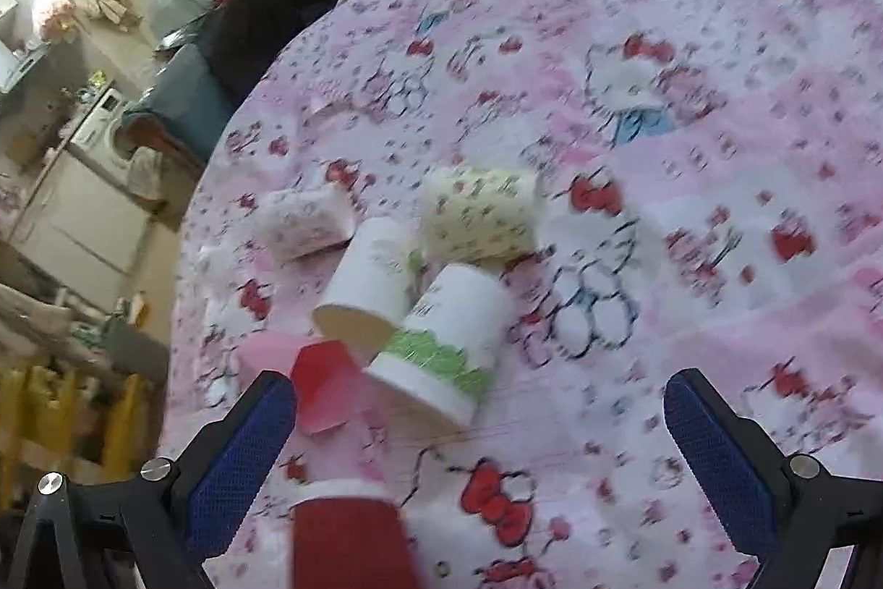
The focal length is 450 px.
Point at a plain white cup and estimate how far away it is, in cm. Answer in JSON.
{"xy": [369, 282], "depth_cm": 27.2}
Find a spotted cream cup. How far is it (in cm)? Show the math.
Location: (481, 213)
Opposite edges: (419, 214), (536, 218)
Size in pixels = sqrt((536 - 419)**2 + (218 - 214)**2) = 117 px
True size ~ 7.3 cm
Distance from the camera = focal length * true size / size in pixels = 450 * 7.3 / 117 = 28.1 cm
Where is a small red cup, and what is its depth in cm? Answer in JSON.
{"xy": [326, 385], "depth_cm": 28.9}
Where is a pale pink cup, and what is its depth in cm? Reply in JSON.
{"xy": [304, 221], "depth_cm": 35.7}
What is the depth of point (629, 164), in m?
0.300
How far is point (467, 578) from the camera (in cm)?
18.9
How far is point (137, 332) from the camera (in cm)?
122.6
